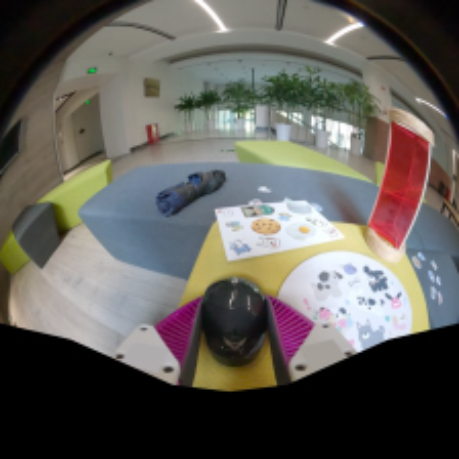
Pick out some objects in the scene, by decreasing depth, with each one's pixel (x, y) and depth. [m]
- green potted plant: [187, 105], 4.843 m
- green potted plant: [207, 99], 4.650 m
- green potted plant: [238, 97], 4.514 m
- green potted plant: [281, 91], 2.638 m
- green potted plant: [326, 99], 2.528 m
- lime green bench: [257, 152], 0.948 m
- dark blue folded umbrella: [173, 199], 0.418 m
- white rectangular sticker sheet: [263, 228], 0.302 m

